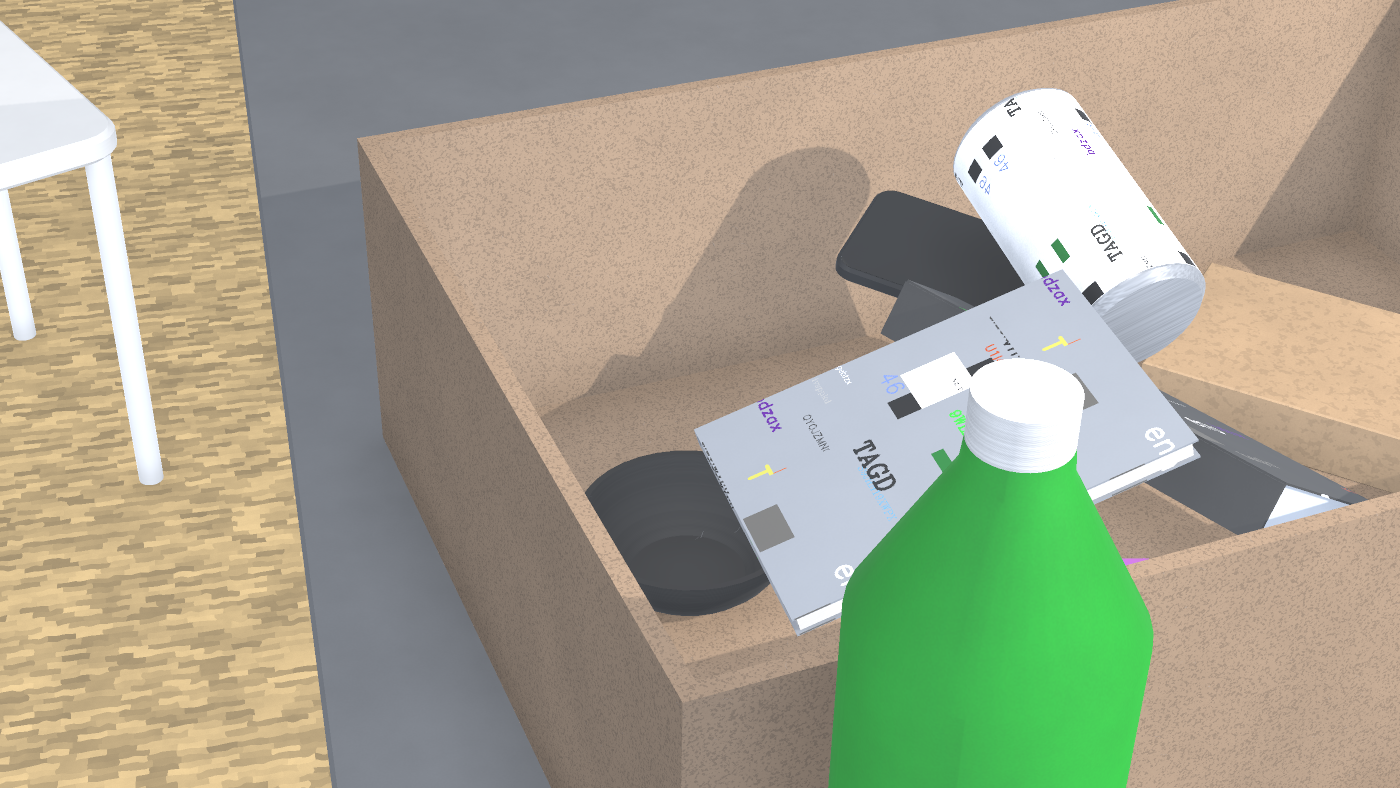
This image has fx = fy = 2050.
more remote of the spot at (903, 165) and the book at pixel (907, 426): the spot at (903, 165)
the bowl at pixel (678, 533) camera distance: 38.2 inches
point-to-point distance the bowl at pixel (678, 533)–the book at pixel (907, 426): 6.7 inches
